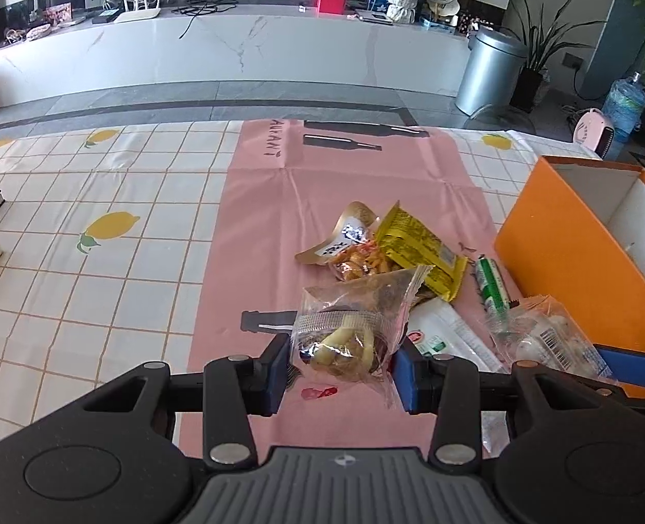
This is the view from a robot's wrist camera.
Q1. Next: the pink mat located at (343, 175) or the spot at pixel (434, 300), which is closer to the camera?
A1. The spot at pixel (434, 300).

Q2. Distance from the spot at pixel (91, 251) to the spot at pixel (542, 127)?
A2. ~200.3 cm.

